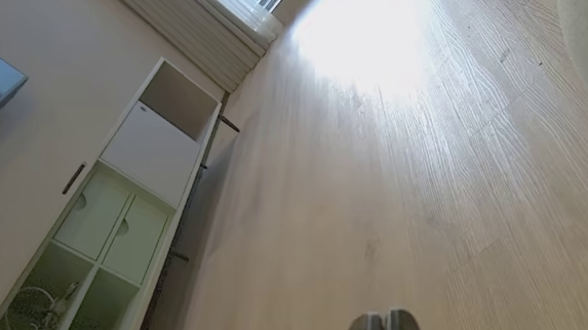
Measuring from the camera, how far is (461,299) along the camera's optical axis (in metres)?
0.718

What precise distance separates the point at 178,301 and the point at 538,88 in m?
1.509

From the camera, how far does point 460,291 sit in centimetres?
73.3

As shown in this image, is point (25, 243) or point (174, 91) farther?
point (174, 91)

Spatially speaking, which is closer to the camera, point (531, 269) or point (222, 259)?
point (531, 269)

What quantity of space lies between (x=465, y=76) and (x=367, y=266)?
19.65 inches

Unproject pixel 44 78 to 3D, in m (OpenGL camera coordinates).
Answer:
(-1.119, 0.378, -2.603)

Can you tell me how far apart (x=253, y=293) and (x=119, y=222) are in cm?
58.0

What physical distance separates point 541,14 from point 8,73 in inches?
83.00

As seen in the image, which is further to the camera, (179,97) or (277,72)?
(277,72)

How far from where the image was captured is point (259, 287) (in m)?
1.400

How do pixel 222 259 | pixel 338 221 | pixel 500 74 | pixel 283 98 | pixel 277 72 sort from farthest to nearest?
pixel 277 72, pixel 283 98, pixel 222 259, pixel 338 221, pixel 500 74

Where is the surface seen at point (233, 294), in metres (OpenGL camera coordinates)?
(-0.181, -0.391, -1.533)

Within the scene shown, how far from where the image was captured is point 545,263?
0.634m

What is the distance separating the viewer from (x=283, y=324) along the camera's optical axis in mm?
1146

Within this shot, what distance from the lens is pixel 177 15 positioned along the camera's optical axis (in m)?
3.571

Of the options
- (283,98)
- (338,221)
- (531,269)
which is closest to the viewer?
(531,269)

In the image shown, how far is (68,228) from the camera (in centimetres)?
159.4

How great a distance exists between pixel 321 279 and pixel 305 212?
1.115 ft

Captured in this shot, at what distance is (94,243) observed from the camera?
1615mm

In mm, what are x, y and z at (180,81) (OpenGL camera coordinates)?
(-527, 383, -2628)

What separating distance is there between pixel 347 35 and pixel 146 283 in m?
1.305

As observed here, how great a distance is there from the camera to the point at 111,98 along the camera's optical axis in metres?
2.842
